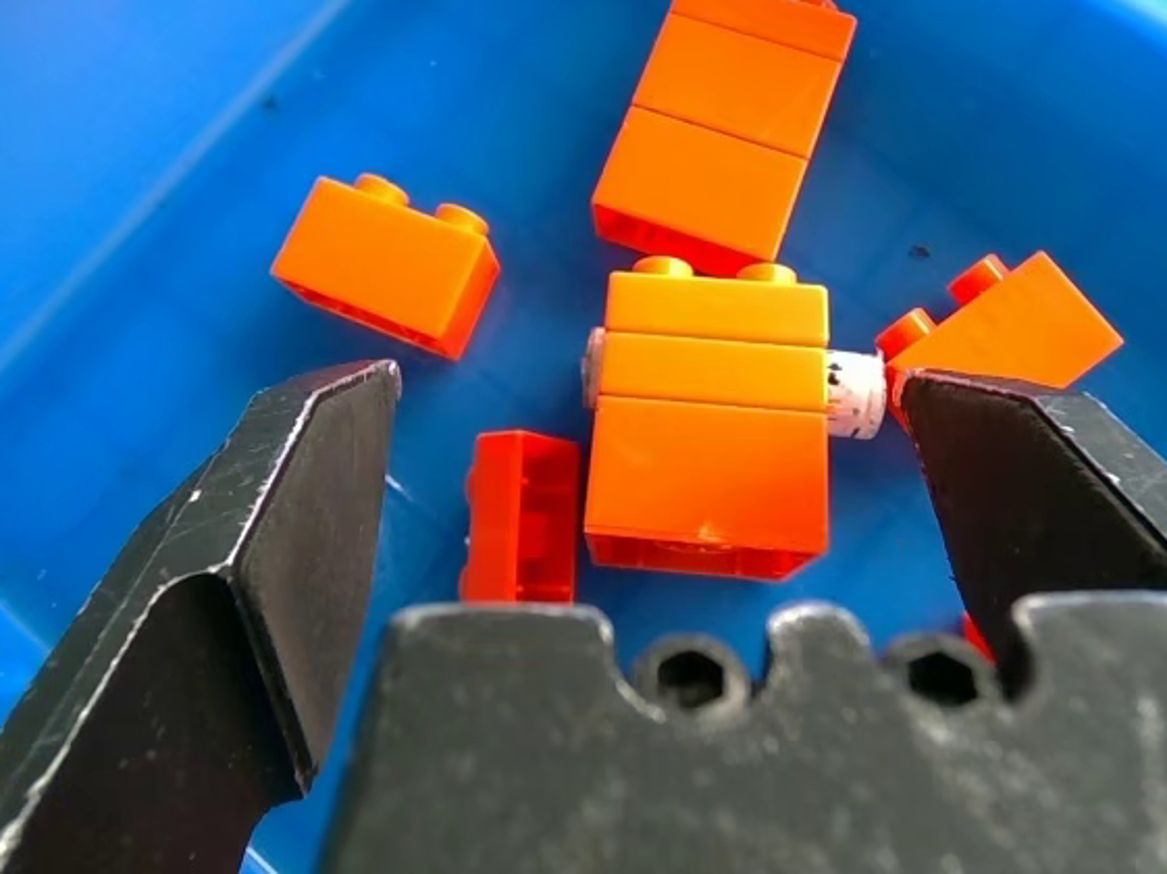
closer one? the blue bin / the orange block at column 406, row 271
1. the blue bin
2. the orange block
2.
